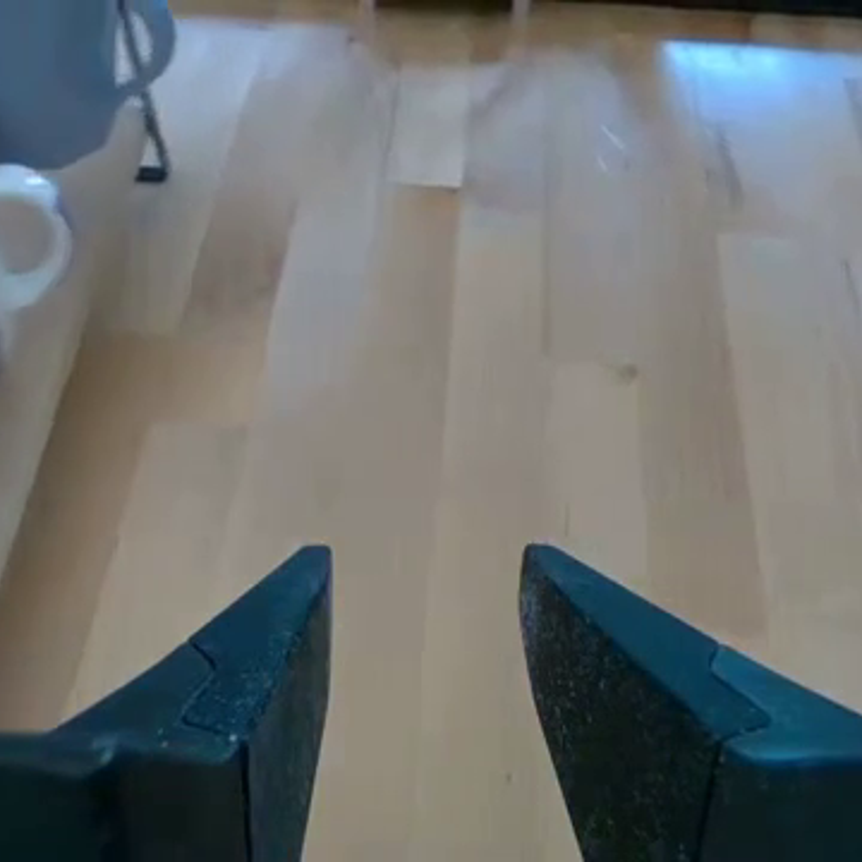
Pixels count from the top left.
What two moves in the plane normal to the approach direction would put the TCP in line with the held mug at (37, 61)? Answer: left 13.6 cm, up 9.2 cm
Tell me the along-axis distance from the gripper's tips to the held mug at (37, 61). Answer: 24.1 cm
